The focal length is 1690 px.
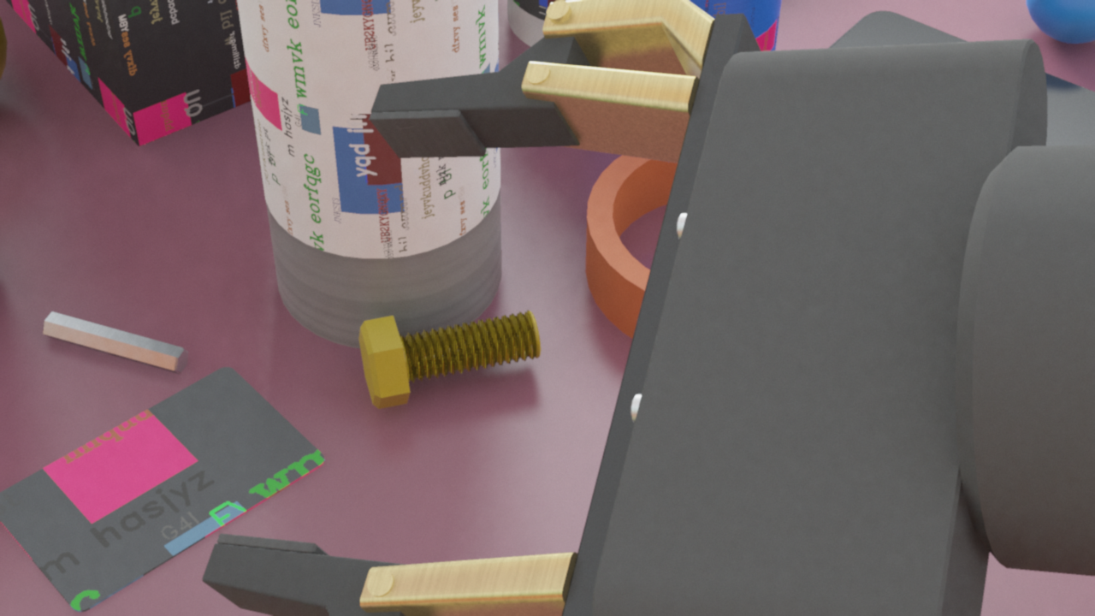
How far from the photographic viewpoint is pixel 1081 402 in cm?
22.1

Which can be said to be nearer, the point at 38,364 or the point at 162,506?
the point at 162,506

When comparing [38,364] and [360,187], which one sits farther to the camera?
[38,364]

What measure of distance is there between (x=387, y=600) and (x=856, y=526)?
75mm

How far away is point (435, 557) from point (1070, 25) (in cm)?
33.9

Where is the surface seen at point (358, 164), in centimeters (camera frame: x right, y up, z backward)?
(-5.5, 4.2, -49.2)

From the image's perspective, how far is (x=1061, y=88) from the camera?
63.7 cm

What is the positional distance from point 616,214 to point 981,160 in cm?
31.6

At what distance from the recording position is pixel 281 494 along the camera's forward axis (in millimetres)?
502

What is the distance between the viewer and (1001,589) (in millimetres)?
479

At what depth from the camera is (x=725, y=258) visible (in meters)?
0.270

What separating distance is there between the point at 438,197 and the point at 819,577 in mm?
290

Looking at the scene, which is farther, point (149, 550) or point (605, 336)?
point (605, 336)

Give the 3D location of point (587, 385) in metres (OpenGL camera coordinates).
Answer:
(0.013, -0.025, -0.535)

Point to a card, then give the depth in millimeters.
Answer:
(154, 487), 502 millimeters

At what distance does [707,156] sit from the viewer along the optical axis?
11.13 inches

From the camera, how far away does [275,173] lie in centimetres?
51.3

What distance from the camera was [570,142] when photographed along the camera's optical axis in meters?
0.320
